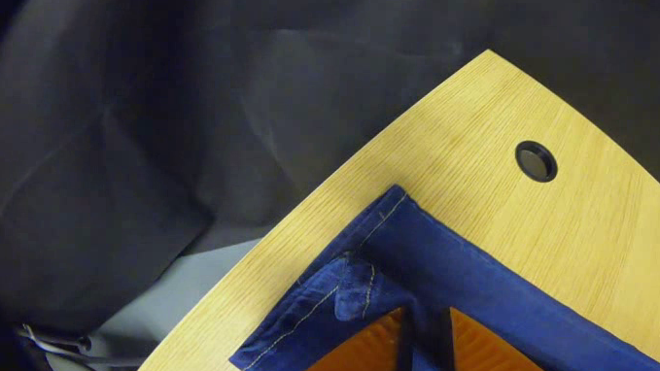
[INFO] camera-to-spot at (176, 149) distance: 60 centimetres
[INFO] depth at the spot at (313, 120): 62 centimetres
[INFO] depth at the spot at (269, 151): 73 centimetres
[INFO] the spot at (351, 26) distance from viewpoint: 43 centimetres
